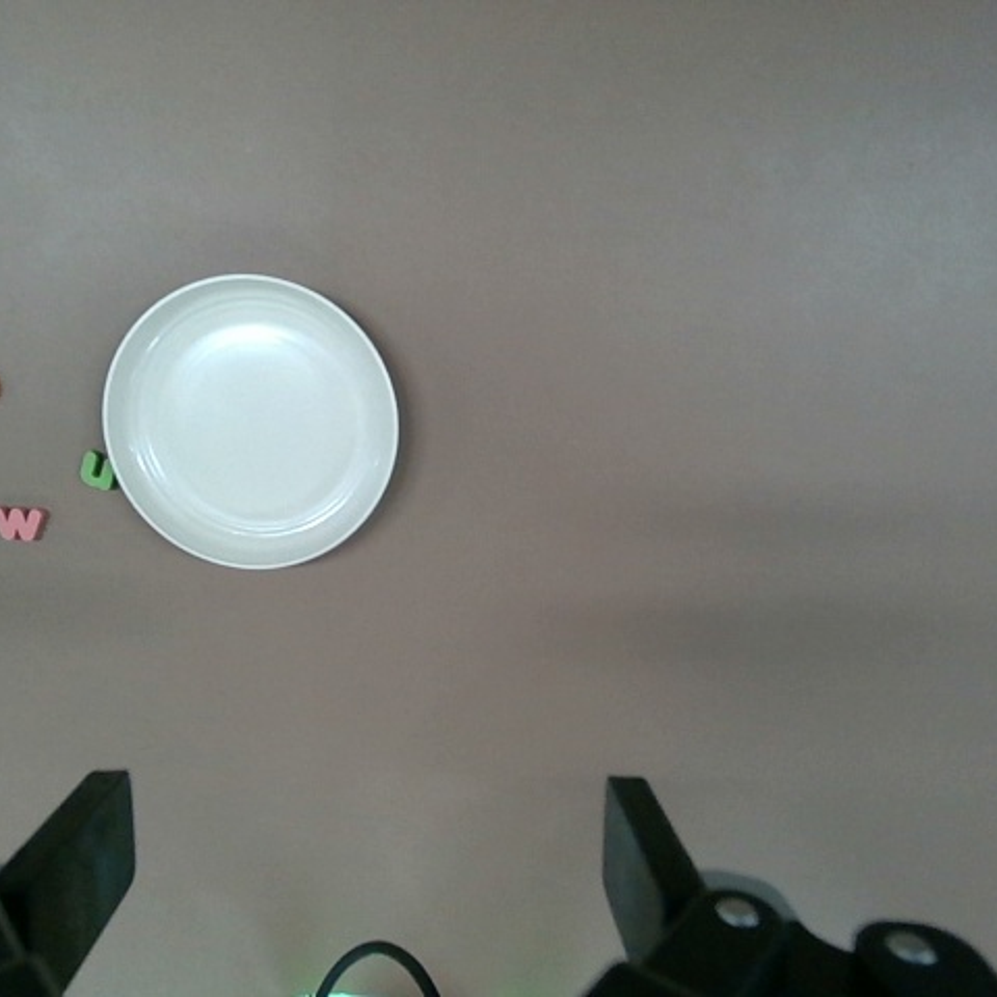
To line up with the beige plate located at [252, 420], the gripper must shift left.
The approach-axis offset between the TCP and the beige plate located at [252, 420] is 407 millimetres.
